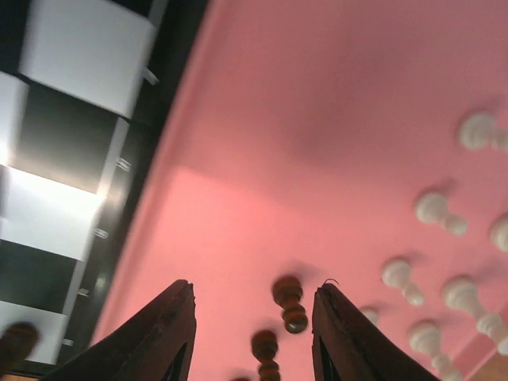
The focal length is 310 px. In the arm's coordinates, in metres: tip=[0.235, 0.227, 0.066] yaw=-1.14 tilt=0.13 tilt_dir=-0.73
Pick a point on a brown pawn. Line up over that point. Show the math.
Brown pawn: pixel (286, 290)
Going straight down, the gripper lands at: (244, 219)
Error right in the picture ~ 0.020 m
Error up in the picture ~ -0.039 m
Picture right, in the arm's axes = (cos(yaw), sin(yaw)) = (cos(-1.14), sin(-1.14)) = (0.418, -0.909)
Picture up, in the arm's axes = (-sin(yaw), cos(yaw)) = (0.909, 0.418)
Move = error right * picture right + error up * picture up = 0.020 * (0.418, -0.909) + (-0.039) * (0.909, 0.418) = (-0.027, -0.034) m
New position = tip + move = (0.235, 0.227) + (-0.027, -0.034) = (0.208, 0.193) m
Length of the move = sqrt((-0.027)**2 + (-0.034)**2) = 0.043 m
Lined up before moving (within 0.02 m)? 0.043 >= 0.02, so no
